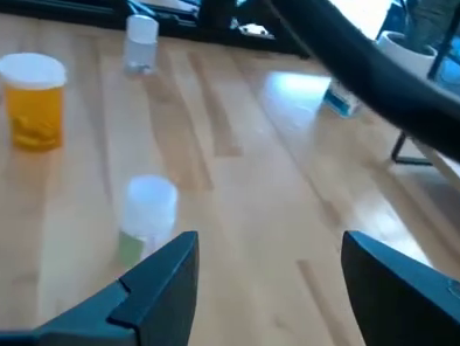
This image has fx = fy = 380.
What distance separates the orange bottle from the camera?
290 millimetres
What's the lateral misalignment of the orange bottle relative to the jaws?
176 millimetres left
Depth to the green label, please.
242 millimetres
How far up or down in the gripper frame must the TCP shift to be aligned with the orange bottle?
20 millimetres up
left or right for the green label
Left
